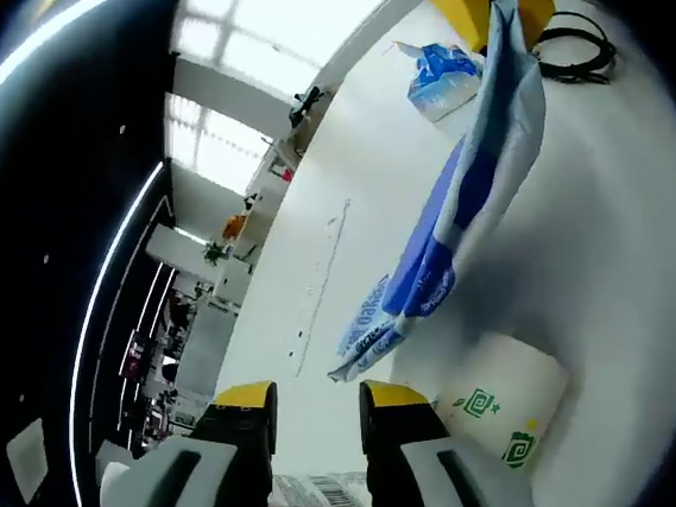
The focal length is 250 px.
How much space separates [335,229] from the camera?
426 millimetres

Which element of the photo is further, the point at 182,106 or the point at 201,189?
the point at 201,189

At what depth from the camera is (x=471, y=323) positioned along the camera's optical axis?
154 mm

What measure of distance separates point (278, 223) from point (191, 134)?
374.0cm

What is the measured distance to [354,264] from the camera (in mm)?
325

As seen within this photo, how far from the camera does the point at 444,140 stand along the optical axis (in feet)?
0.868

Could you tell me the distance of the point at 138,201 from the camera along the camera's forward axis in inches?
129.92

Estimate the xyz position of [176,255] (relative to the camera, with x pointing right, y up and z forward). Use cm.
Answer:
(-353.1, -1.5, 472.2)

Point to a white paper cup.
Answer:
[491,405]

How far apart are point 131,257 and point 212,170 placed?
2431mm

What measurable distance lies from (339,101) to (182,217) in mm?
5793

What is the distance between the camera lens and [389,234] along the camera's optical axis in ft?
0.949

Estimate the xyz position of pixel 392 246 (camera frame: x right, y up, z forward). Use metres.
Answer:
(0.060, 0.008, 0.273)

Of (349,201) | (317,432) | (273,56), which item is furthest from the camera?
(273,56)

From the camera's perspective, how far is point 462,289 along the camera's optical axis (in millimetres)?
173

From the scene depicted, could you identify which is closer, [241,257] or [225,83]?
[225,83]

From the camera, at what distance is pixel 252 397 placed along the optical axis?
0.084 meters

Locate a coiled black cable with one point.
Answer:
(574, 42)

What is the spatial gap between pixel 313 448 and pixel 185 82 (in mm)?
3780
